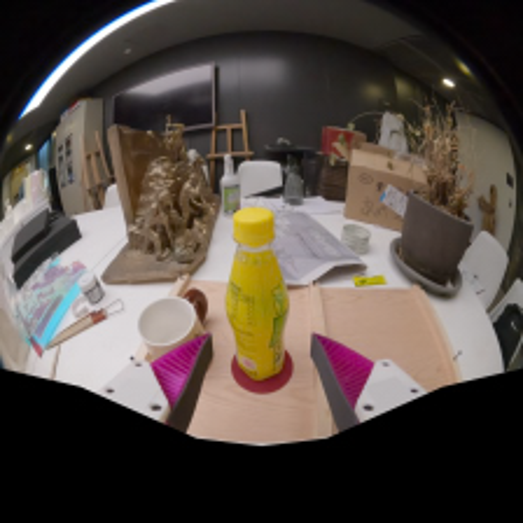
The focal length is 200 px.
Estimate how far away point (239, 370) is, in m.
0.264
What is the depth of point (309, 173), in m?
1.943
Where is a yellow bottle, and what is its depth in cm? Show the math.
Position in the image: (257, 302)
Endpoints: (227, 294), (286, 294)
Size in the image = 286 - 227 = 59 px
True size ≈ 5.1 cm
Depth = focal length · true size / size in the image = 200 · 5.1 / 59 = 17.3 cm
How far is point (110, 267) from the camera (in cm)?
43.5
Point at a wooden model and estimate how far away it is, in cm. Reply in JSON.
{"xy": [169, 206], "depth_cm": 47.0}
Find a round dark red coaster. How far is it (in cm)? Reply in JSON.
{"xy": [281, 379], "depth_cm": 25.1}
